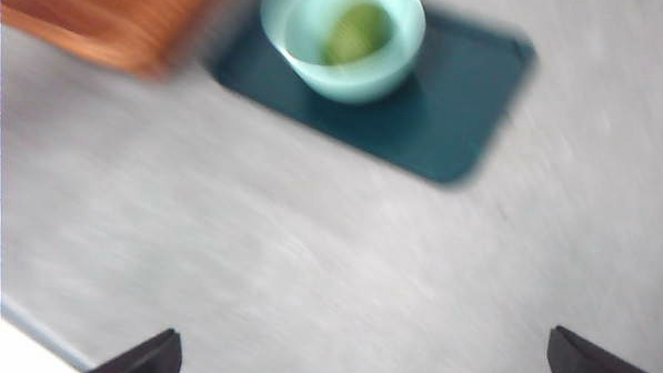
Prompt: The gripper should back off from the dark tray at (x=430, y=128); which way should it move sideways?
Response: Left

Prompt: Would the gripper's fingertips stop short of the dark tray at (x=430, y=128) on a forward move of 700 millimeters?
Response: Nope

